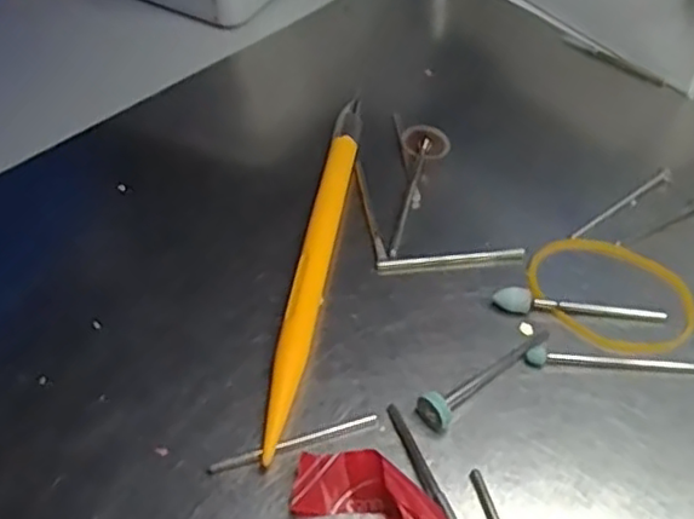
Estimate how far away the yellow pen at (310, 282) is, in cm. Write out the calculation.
Edge pixels: (355, 98), (265, 468)
Actual size across the view ≈ 11.4 cm
Apparent size = √((355 − 265)² + (468 − 98)²) = 381 px
Focal length ≈ 760 px
Distance from the camera = focal length × actual size / apparent size = 760 × 11.4 / 381 = 22.7 cm
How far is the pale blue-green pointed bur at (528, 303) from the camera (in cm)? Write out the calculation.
Edge pixels: (491, 302), (663, 311)
Actual size across the view ≈ 4.8 cm
Apparent size = √((663 − 491)² + (311 − 302)²) = 172 px
Distance from the camera = focal length × actual size / apparent size = 760 × 4.8 / 172 = 21.2 cm
